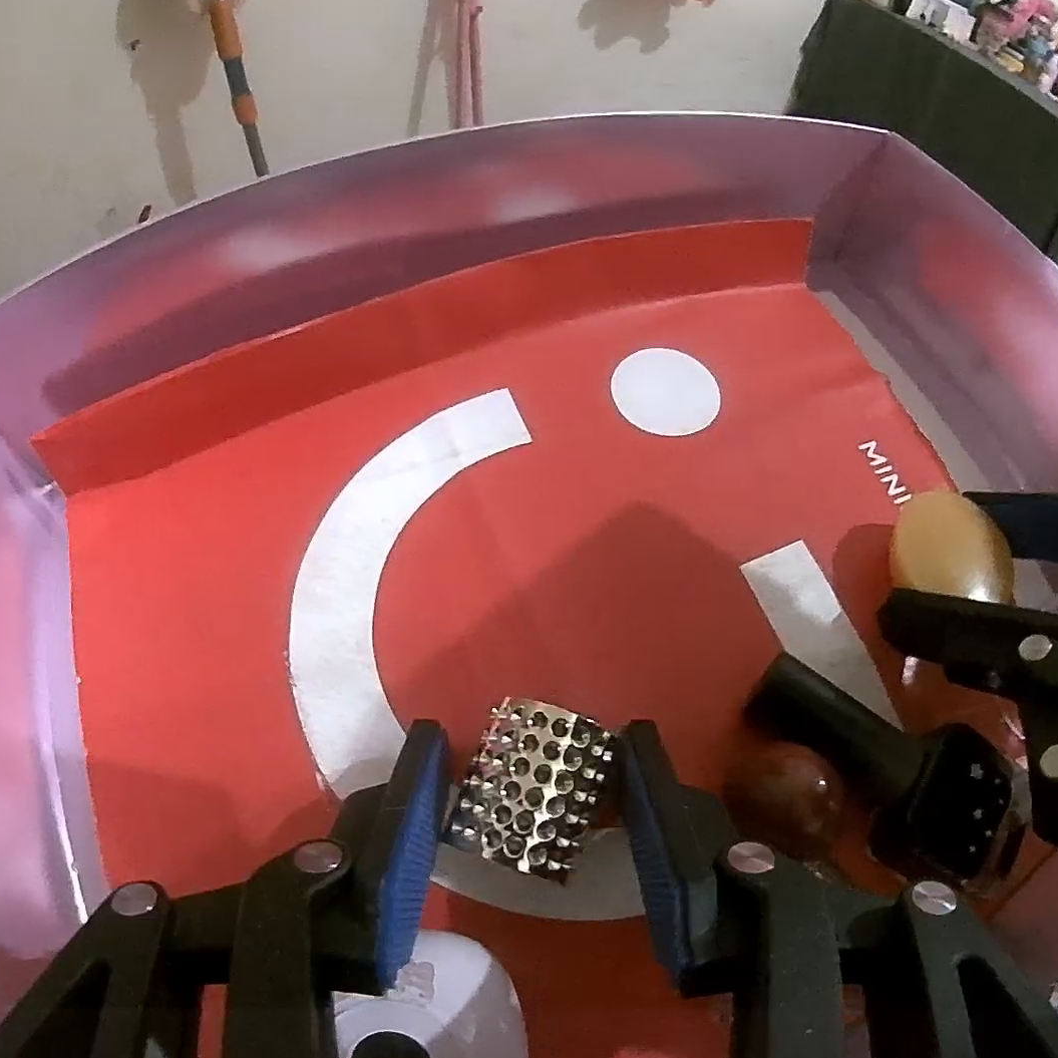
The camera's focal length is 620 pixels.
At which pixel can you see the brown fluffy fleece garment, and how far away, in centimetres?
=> The camera can't see the brown fluffy fleece garment from here.
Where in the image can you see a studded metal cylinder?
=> (536,805)
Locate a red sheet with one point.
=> (536,554)
